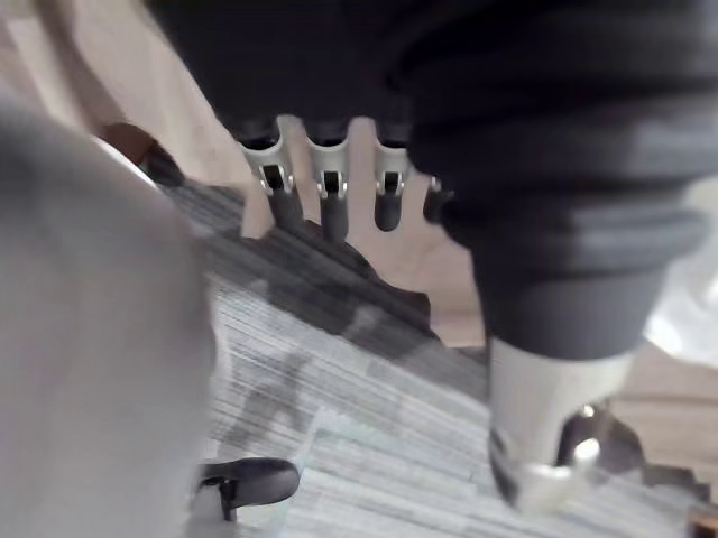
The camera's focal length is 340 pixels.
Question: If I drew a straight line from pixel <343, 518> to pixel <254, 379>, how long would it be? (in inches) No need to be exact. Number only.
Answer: 12

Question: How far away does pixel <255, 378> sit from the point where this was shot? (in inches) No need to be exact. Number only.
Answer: 22

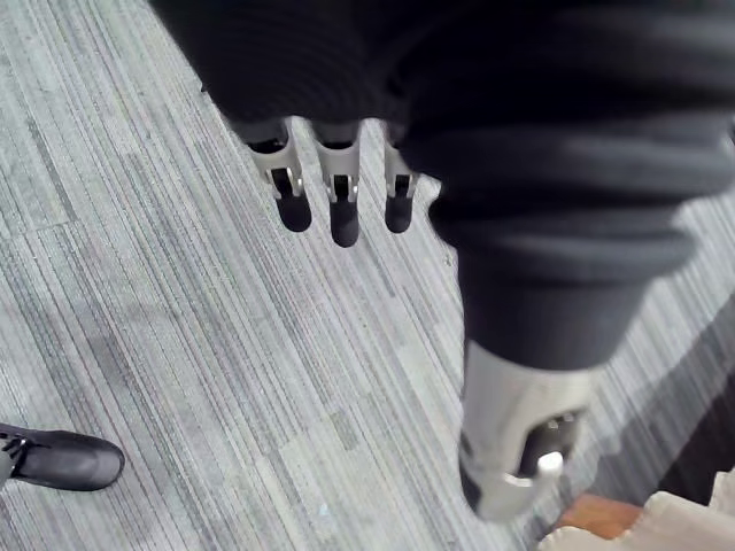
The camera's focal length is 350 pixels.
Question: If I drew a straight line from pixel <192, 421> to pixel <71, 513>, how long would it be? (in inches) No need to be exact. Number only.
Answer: 7

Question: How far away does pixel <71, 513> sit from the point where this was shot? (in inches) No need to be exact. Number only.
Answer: 17

